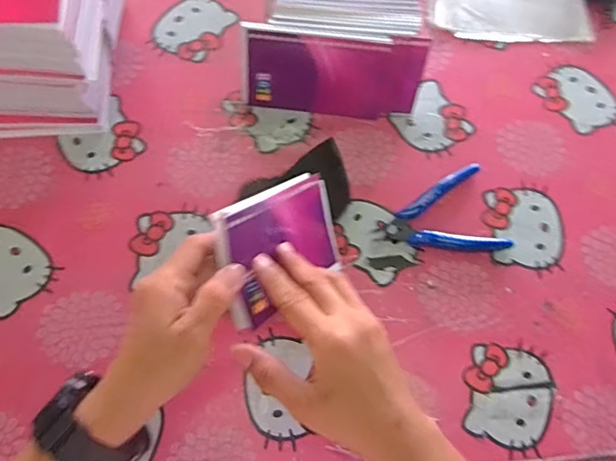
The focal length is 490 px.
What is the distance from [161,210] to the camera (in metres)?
0.445

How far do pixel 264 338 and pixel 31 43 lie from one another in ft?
0.944

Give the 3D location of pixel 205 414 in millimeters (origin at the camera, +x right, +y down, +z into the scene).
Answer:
(-81, 146, 390)

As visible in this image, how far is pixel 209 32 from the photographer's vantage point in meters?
0.516

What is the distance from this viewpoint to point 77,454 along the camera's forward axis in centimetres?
28.5

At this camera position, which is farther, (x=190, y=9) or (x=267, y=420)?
(x=190, y=9)

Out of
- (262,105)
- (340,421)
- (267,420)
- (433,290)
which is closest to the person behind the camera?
(340,421)

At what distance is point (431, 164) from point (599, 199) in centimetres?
16.4

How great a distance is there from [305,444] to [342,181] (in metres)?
0.225

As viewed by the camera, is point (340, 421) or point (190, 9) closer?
point (340, 421)

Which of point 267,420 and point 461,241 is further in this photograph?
point 461,241

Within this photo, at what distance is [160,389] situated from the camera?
290mm

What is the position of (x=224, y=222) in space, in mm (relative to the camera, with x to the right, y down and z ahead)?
(-53, -5, 314)

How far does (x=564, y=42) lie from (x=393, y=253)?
31.5 cm

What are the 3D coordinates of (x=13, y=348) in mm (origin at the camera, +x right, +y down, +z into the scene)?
(-237, 95, 398)

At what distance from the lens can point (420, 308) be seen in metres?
0.429

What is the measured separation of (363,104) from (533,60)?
203 mm

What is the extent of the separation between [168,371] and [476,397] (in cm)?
25.6

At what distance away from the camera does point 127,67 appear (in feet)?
1.622

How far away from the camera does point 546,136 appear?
0.497m

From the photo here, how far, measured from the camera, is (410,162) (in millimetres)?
479

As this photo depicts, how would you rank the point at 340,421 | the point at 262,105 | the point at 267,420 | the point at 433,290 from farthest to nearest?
the point at 262,105
the point at 433,290
the point at 267,420
the point at 340,421

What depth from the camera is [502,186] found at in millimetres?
471
